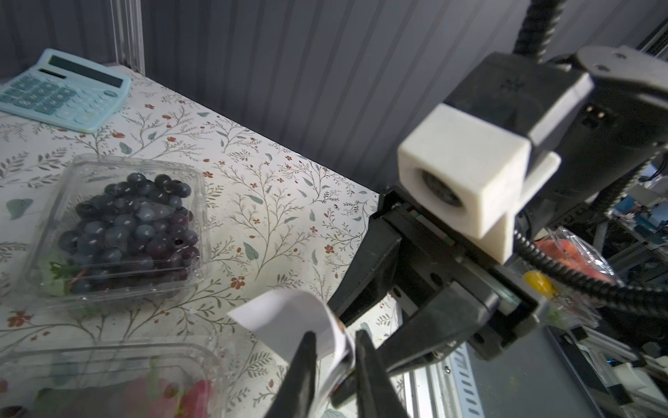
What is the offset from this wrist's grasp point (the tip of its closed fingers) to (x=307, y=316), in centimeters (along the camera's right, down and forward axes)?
(-1.0, -1.1, -0.3)

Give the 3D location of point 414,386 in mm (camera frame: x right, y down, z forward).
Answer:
(110, 225, 317)

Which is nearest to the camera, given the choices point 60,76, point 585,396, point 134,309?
point 134,309

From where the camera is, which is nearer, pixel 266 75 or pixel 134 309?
pixel 134 309

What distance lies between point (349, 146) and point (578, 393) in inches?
26.31

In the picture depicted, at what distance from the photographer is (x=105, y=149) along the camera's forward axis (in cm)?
36.2

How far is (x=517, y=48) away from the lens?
0.299 ft

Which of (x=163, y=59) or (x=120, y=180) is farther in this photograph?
(x=163, y=59)

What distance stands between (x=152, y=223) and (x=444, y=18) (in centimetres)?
59.7

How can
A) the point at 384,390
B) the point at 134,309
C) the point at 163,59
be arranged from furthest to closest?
the point at 163,59 → the point at 134,309 → the point at 384,390

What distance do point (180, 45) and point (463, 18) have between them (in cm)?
63.6

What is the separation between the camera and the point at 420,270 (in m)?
0.14

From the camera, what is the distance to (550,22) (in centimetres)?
8.1

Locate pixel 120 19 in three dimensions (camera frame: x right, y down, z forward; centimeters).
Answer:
(-48.3, -40.0, 53.0)

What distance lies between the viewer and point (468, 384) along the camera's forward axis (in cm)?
35.1

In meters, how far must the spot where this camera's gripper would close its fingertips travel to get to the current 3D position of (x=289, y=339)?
0.02

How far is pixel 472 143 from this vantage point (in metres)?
0.07

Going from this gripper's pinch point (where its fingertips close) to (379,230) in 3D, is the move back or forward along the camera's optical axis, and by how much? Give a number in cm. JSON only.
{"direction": "forward", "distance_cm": 4.4}

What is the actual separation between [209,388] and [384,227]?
0.20 meters

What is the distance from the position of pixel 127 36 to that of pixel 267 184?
49.6 cm

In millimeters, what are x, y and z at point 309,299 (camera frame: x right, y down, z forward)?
(-9, 33, 89)

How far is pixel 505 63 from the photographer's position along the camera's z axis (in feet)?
0.24

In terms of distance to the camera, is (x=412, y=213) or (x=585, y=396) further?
(x=585, y=396)

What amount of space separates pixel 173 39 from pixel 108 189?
1.608 feet

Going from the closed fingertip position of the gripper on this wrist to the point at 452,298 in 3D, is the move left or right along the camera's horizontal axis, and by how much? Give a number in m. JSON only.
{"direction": "right", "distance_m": 0.056}

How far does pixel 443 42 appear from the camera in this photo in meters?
0.49

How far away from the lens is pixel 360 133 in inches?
24.31
